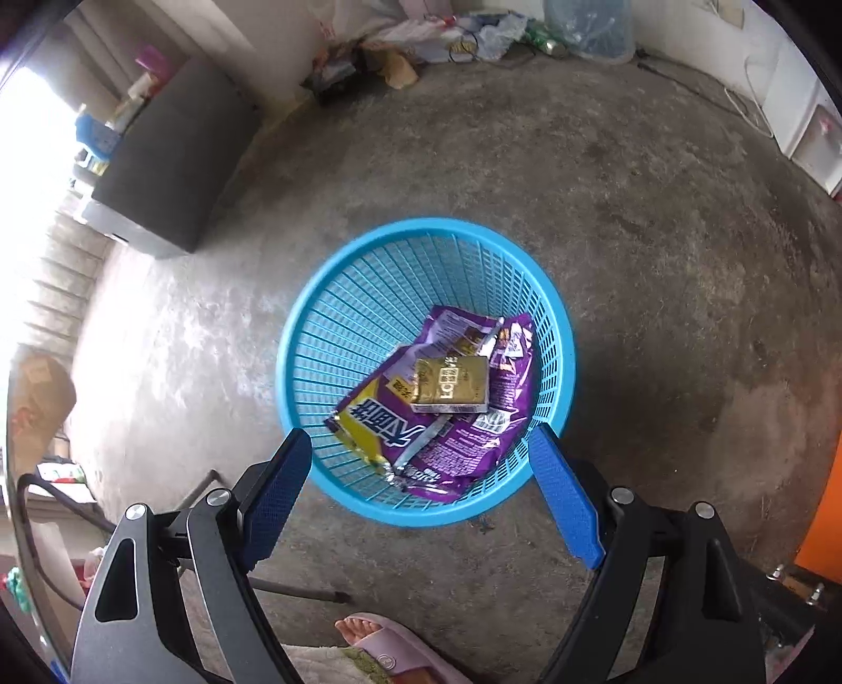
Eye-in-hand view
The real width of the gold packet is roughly 0.070 metres.
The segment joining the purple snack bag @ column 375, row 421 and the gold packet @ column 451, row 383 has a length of 0.083 metres.
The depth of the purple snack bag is 0.308 metres.
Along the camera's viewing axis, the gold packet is 0.299 metres out.
